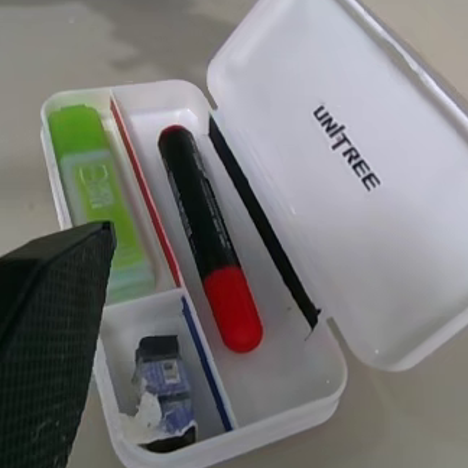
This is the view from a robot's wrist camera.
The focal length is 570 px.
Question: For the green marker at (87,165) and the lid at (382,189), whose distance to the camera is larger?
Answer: The green marker.

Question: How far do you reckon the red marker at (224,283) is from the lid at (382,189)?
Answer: ~7.5 cm.

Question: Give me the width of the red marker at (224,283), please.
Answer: ~1.7 cm.

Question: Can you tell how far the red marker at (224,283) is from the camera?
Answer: ~23.4 cm.

